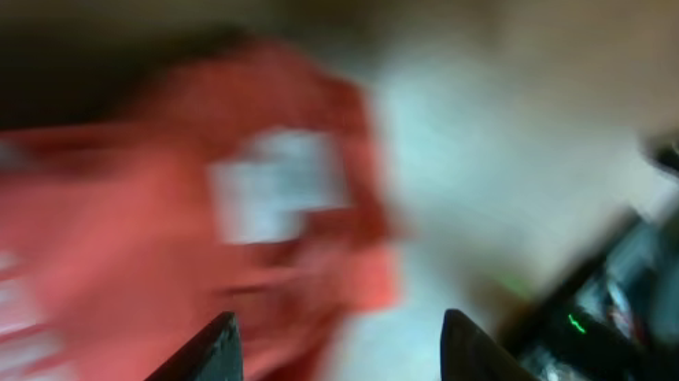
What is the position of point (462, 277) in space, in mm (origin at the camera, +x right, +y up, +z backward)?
(106, -75, -384)

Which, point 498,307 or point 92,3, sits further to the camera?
point 498,307

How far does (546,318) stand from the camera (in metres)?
0.465

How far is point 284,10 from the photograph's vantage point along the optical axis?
21.6cm

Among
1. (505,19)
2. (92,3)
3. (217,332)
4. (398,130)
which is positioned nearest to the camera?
(217,332)

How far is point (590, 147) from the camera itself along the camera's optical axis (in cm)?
45.8

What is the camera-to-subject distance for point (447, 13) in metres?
0.280

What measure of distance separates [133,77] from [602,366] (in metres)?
0.455

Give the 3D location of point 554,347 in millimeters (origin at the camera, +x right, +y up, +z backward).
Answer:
(218, -159, -451)

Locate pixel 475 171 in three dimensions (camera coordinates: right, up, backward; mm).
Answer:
(107, 15, -348)

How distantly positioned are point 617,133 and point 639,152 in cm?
8.7

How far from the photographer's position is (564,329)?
1.478 ft

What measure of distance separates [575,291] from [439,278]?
0.211 metres

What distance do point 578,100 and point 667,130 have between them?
26.3cm

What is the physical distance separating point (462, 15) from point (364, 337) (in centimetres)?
23.5

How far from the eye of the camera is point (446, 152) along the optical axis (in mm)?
321

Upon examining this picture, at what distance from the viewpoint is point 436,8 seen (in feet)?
0.898

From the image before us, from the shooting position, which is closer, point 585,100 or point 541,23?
point 541,23

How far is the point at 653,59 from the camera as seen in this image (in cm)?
48.9

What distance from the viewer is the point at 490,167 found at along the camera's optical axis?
0.359m

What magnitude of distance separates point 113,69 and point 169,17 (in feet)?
0.105

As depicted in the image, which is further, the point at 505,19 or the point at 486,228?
the point at 486,228

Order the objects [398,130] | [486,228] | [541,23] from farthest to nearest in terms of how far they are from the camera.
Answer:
[486,228] → [541,23] → [398,130]
